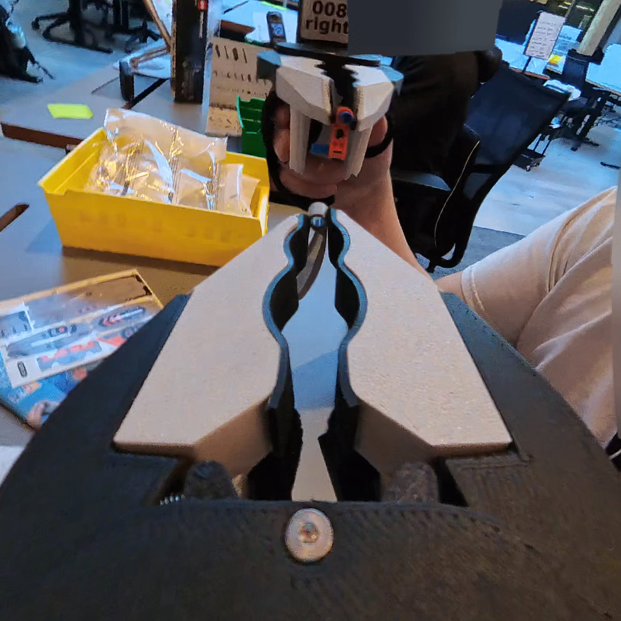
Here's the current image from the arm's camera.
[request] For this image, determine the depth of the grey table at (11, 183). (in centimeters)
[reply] The camera is 66.1 cm from the grey table at (11, 183).
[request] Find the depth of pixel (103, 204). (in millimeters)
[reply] Its depth is about 523 mm.
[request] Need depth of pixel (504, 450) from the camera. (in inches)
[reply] Roughly 2.6 in from the viewpoint.
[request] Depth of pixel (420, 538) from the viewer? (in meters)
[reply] I'd say 0.054 m.
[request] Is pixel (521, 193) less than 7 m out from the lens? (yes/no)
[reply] Yes.
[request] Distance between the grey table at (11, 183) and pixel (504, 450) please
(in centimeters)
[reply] The distance is about 82.7 cm.
